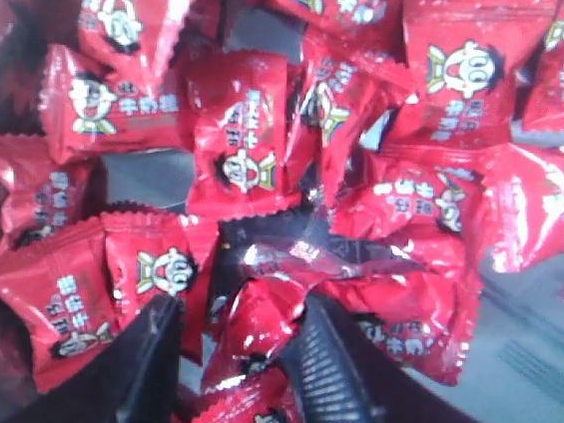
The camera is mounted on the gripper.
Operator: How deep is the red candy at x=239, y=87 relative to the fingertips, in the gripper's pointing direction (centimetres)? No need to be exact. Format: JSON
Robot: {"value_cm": 2}
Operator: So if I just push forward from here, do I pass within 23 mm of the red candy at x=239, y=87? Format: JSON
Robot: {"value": false}
